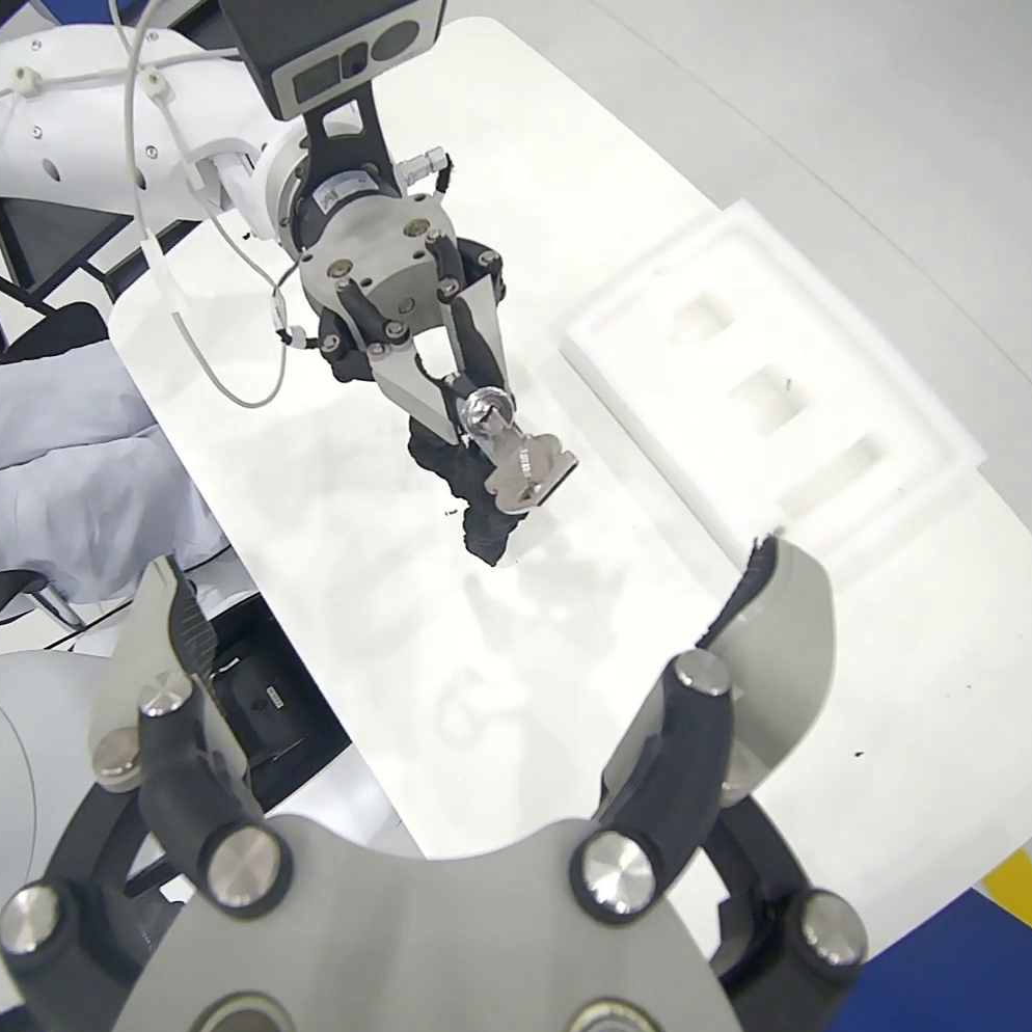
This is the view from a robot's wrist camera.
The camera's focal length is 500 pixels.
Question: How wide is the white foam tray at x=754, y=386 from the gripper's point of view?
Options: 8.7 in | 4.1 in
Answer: 8.7 in

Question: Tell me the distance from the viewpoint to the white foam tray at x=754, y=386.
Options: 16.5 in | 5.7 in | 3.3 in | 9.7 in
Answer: 16.5 in

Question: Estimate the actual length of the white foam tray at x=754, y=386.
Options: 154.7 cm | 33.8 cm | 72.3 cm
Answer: 33.8 cm

